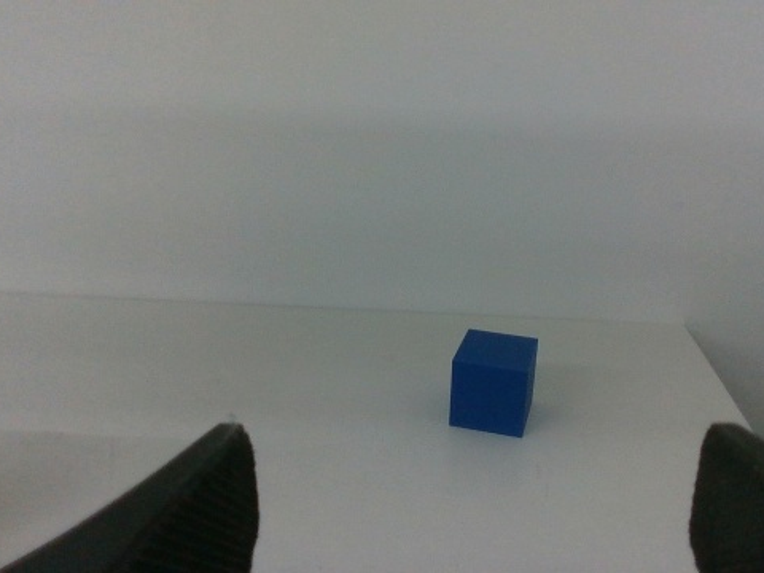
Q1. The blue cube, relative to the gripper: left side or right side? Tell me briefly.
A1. Right, that's it.

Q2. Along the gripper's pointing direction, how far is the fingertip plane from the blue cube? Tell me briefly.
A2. 32.5 cm from the fingertips.

